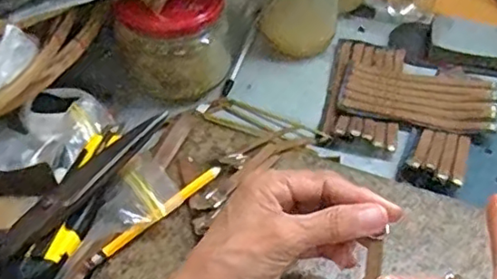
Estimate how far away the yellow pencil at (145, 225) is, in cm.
43.4
